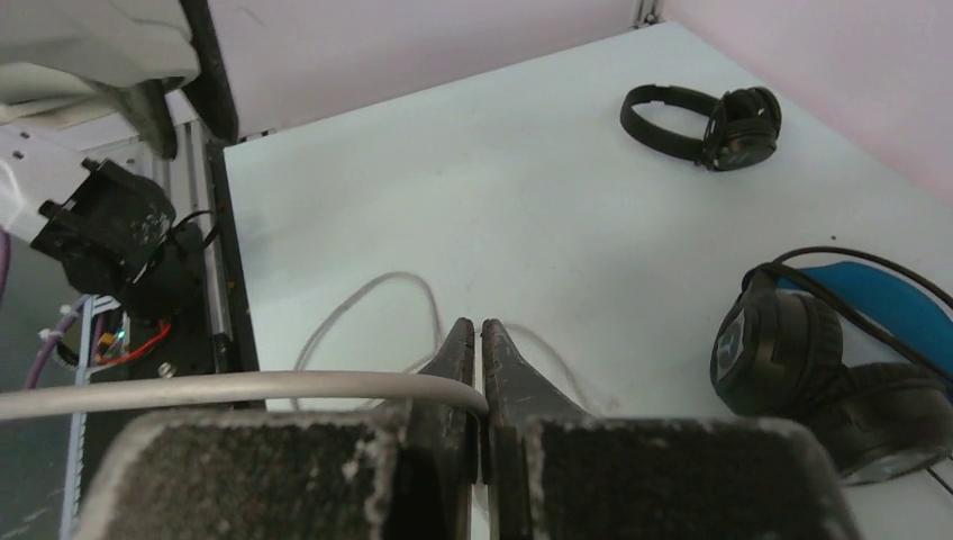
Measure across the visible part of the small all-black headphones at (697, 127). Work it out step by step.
Actual size ≈ 15.7 cm
Edge pixels: (624, 127), (779, 129)
Size in the image = sqrt((779 - 624)^2 + (129 - 127)^2) = 155 px
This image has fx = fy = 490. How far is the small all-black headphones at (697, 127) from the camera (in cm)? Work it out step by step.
Distance from the camera = focal length * actual size / size in the image = 490 * 15.7 / 155 = 49.6 cm
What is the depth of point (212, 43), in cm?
14.4
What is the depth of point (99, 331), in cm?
46.1
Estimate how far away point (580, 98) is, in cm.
64.9
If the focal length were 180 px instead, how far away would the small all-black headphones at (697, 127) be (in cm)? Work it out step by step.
Distance from the camera = focal length * actual size / size in the image = 180 * 15.7 / 155 = 18.2 cm
